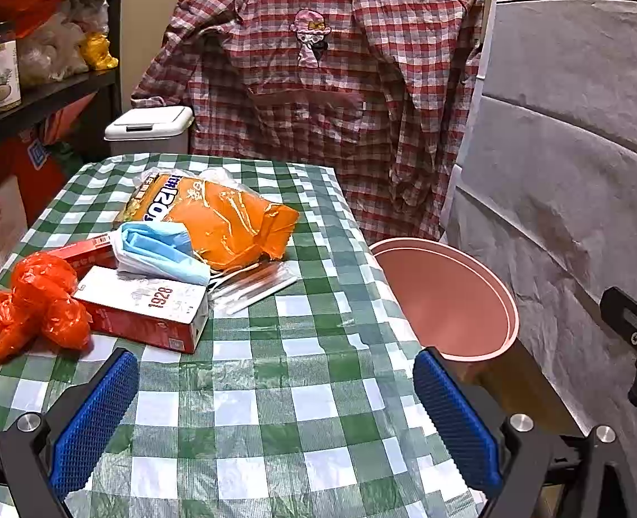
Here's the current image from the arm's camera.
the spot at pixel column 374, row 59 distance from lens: 679 mm
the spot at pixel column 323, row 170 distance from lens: 653 mm
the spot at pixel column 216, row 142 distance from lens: 918 mm
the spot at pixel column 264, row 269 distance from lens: 378 mm
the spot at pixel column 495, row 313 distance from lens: 484 mm
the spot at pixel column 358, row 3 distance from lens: 615 mm
